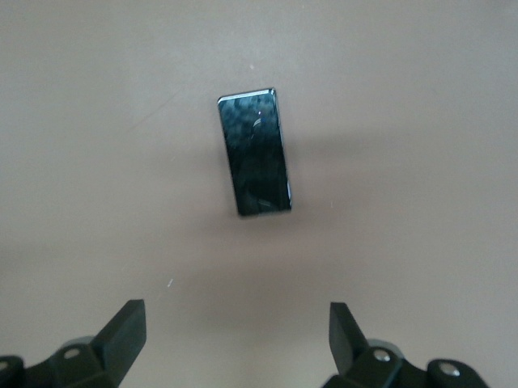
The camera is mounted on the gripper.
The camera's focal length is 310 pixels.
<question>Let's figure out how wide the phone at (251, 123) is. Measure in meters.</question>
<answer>About 0.067 meters.</answer>
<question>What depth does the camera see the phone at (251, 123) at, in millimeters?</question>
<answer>About 381 millimeters.</answer>
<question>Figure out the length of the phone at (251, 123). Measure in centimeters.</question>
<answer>About 15.1 centimeters.</answer>
